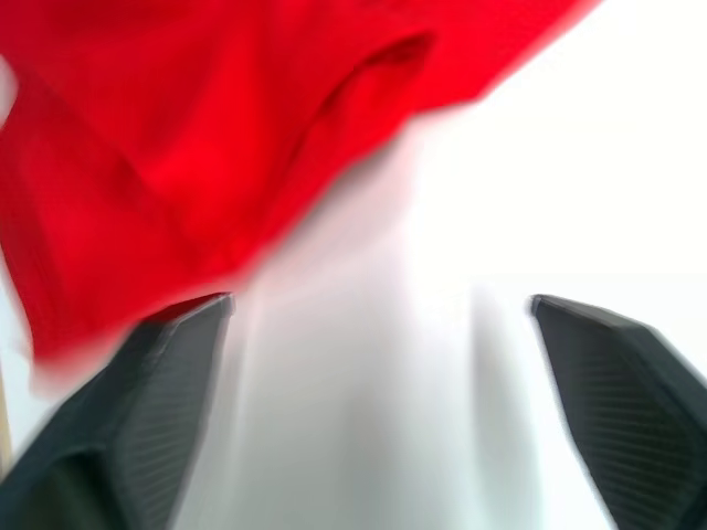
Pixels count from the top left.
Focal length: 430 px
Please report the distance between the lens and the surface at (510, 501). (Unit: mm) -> I'd say 112 mm.
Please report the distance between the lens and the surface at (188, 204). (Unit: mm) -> I'd say 141 mm.
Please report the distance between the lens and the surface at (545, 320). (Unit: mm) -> I'd say 96 mm.
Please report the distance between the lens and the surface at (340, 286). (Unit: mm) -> I'd say 139 mm.
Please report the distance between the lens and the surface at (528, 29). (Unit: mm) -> I'd say 164 mm.
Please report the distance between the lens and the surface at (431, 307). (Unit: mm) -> I'd say 135 mm.
